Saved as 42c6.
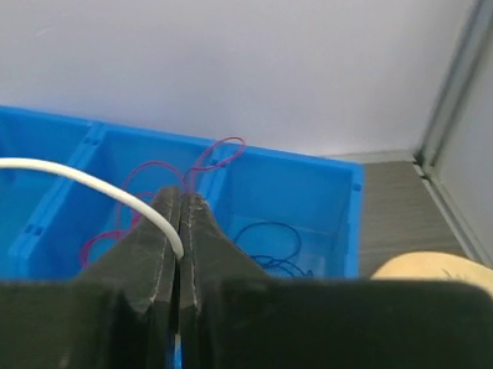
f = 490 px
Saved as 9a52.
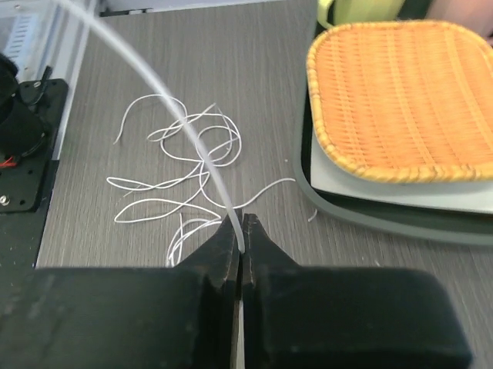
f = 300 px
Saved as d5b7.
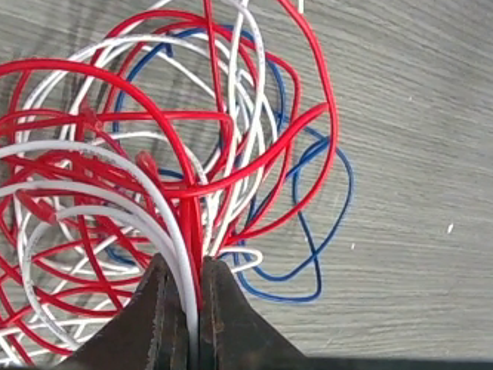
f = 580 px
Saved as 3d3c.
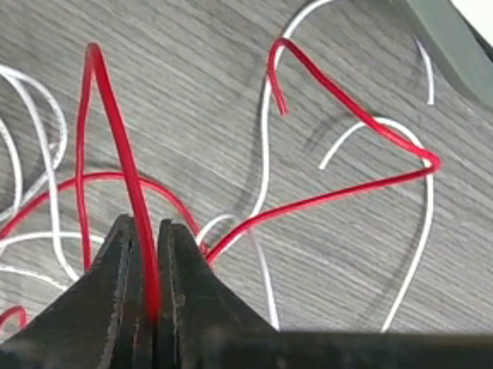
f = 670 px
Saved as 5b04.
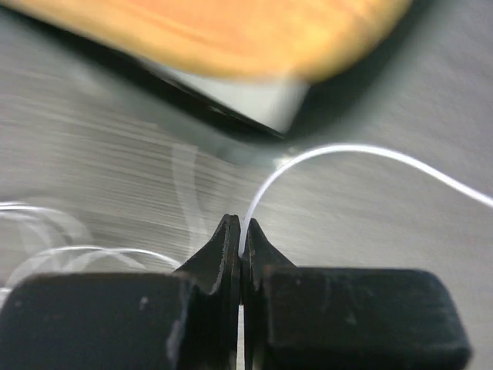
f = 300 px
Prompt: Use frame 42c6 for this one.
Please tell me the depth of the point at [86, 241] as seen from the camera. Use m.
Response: approx. 0.555 m

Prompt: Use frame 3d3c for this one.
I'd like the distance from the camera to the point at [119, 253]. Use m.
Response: approx. 0.116 m

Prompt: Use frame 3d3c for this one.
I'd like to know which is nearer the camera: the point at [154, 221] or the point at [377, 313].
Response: the point at [154, 221]

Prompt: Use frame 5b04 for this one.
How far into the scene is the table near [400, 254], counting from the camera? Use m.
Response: approx. 0.225 m

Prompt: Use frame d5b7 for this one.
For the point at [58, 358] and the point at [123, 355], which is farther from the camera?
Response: the point at [58, 358]

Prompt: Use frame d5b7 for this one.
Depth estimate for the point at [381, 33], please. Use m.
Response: approx. 0.265 m

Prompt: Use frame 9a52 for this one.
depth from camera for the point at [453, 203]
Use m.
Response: approx. 0.290 m

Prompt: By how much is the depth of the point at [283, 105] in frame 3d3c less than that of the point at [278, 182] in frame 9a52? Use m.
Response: 0.137 m

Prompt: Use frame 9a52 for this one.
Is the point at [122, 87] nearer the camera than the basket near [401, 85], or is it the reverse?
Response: the basket near [401, 85]

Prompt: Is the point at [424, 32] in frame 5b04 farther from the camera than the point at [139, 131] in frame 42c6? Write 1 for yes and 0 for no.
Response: 0

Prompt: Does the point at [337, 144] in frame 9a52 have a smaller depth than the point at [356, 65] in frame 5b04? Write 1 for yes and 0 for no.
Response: 0

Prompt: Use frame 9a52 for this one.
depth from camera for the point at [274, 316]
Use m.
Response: approx. 0.032 m

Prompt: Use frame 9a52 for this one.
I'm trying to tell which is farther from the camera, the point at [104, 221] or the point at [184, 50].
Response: the point at [184, 50]

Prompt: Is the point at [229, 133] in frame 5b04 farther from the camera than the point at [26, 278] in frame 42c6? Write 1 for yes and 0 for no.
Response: 0

